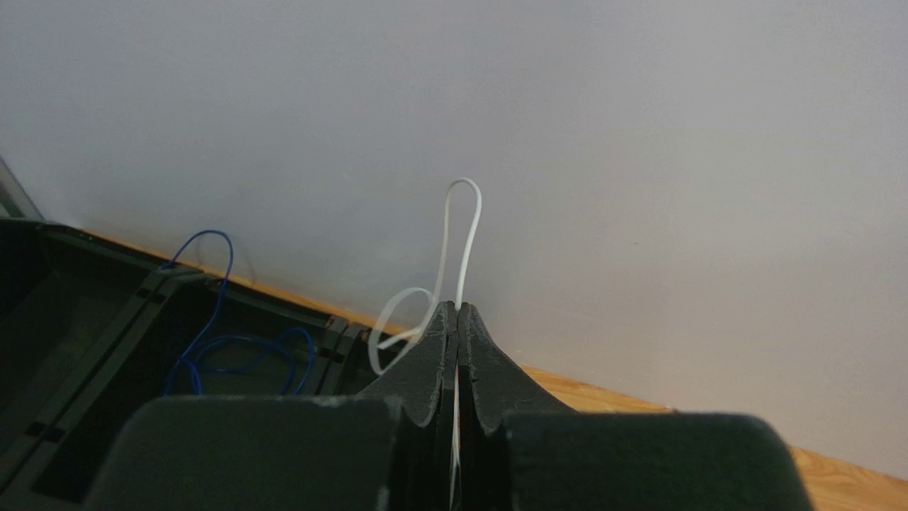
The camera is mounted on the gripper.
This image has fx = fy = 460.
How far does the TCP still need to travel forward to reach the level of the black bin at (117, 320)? 3 in
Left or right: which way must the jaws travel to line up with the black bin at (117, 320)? left
